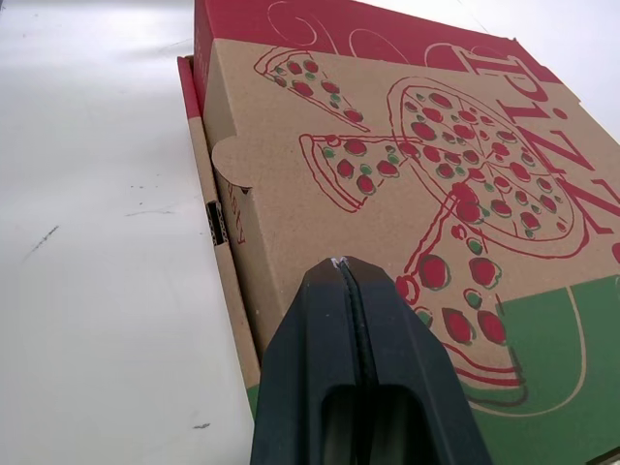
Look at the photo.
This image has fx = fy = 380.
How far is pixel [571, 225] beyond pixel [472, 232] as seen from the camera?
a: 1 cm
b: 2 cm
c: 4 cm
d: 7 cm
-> b
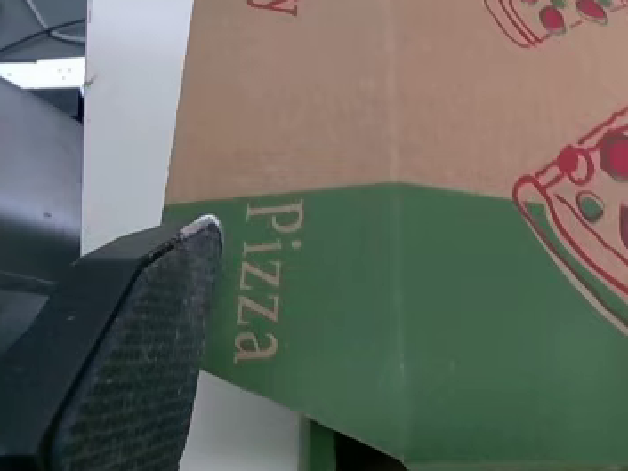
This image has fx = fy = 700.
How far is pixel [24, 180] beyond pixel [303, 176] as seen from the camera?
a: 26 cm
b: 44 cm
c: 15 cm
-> a
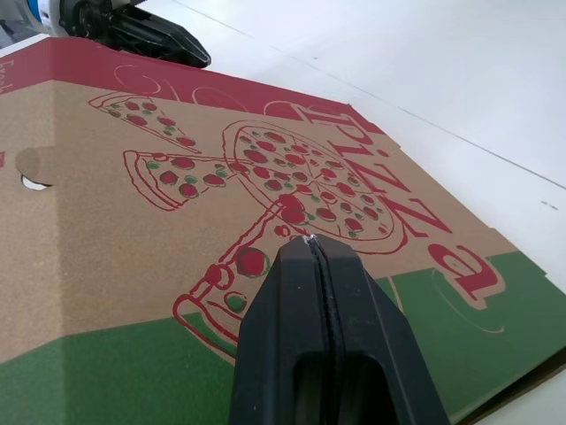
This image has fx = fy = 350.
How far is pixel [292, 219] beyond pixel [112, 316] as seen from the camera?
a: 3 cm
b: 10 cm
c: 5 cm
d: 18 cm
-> c
